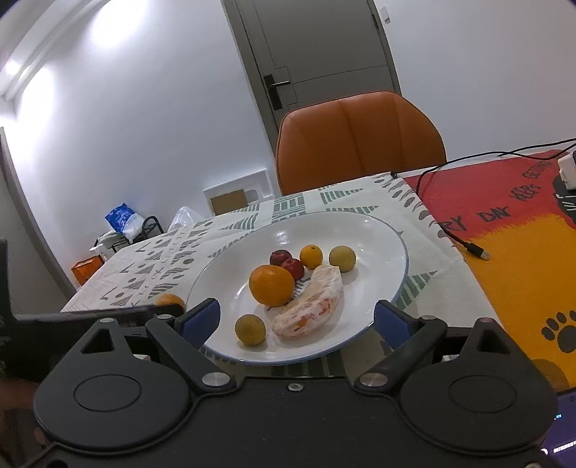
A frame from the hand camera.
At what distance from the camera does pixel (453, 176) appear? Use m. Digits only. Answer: 0.411
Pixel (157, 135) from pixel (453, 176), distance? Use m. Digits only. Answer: 1.826
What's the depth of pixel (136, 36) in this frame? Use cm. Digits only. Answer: 123.8
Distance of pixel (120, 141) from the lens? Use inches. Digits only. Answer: 63.2
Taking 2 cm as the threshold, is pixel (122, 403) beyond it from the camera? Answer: Yes
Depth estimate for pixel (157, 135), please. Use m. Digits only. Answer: 1.600
